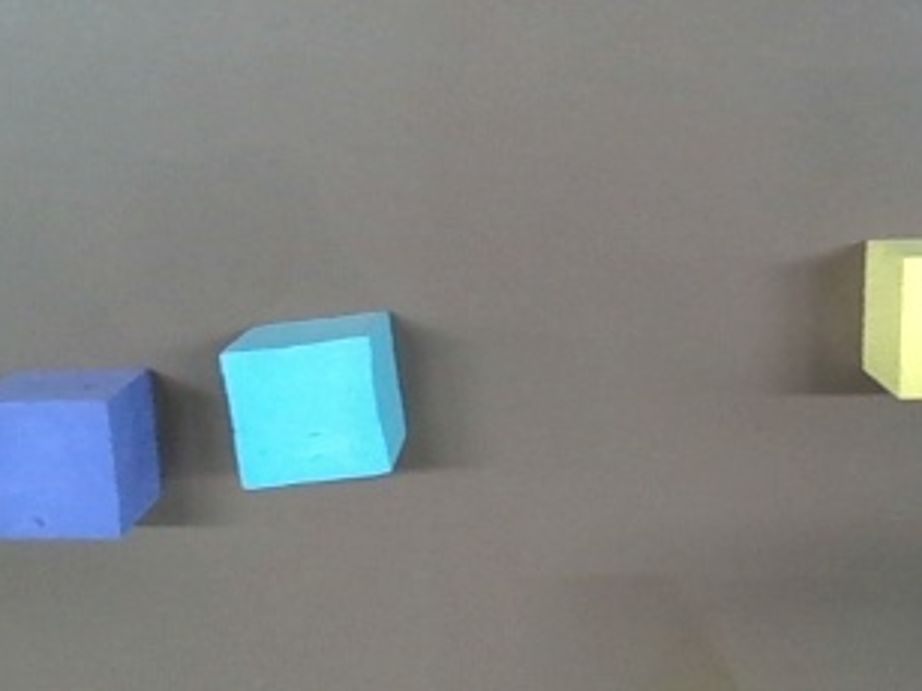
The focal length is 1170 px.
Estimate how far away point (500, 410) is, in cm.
54.0
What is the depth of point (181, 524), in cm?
55.0
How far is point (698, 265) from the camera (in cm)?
52.5
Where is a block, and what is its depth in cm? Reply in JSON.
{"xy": [61, 446], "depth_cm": 47.8}
